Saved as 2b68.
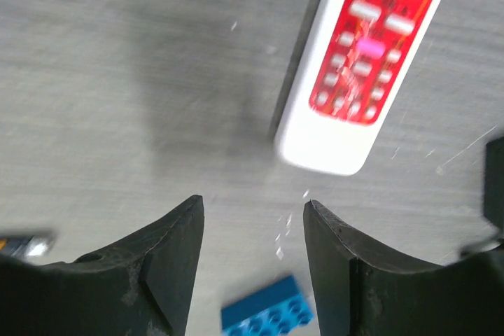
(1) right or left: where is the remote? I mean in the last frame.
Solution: right
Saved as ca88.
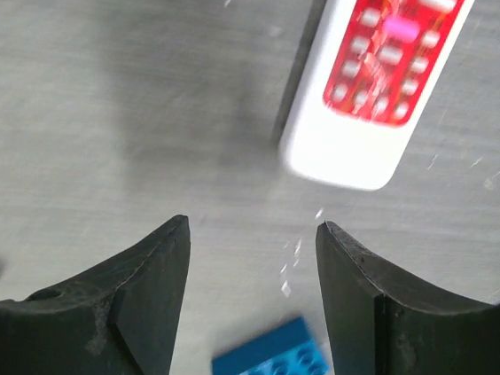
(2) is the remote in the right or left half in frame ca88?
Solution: right
